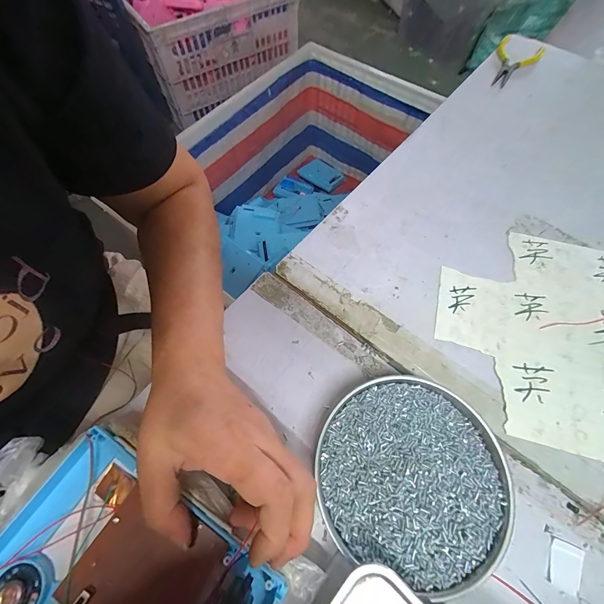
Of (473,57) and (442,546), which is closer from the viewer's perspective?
(442,546)

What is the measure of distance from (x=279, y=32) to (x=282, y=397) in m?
1.63

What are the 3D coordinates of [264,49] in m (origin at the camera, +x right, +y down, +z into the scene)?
(-0.163, -1.108, 1.347)

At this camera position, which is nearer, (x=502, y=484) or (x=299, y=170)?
(x=502, y=484)

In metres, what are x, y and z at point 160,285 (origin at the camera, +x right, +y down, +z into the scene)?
(-0.117, -0.014, 0.255)

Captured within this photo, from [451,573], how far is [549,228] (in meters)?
0.34

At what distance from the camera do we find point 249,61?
1.31 m

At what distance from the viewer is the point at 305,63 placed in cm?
103.3

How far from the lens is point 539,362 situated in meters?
0.27

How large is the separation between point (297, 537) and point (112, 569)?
4.55 inches

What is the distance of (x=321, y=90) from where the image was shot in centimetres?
105.8

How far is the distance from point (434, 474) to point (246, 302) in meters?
0.22

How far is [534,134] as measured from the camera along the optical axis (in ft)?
1.30

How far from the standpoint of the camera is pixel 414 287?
30.4 centimetres

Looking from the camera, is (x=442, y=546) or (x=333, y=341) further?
(x=333, y=341)

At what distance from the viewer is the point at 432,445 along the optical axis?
9.45 inches

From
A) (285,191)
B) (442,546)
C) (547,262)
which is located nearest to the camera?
(442,546)

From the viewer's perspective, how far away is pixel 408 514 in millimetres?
219

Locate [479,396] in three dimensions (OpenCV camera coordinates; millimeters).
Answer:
(148, 79, 257)

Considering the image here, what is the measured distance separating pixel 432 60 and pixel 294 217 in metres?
1.20

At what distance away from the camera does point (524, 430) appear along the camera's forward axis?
0.24m

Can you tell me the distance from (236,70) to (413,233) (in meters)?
1.38

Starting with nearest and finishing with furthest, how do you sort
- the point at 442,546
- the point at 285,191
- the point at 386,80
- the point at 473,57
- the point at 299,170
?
the point at 442,546, the point at 386,80, the point at 285,191, the point at 299,170, the point at 473,57
